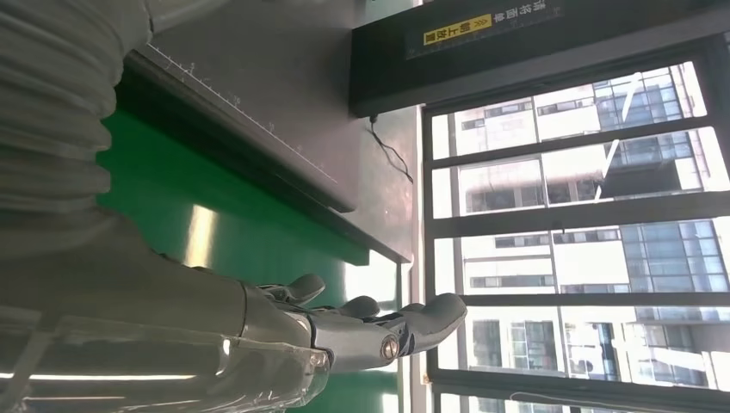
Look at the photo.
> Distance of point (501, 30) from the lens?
46.9 centimeters from the camera.
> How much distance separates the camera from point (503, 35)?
Somewhere near 46.7 centimeters.
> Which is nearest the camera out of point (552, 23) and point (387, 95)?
Point (552, 23) is in front.
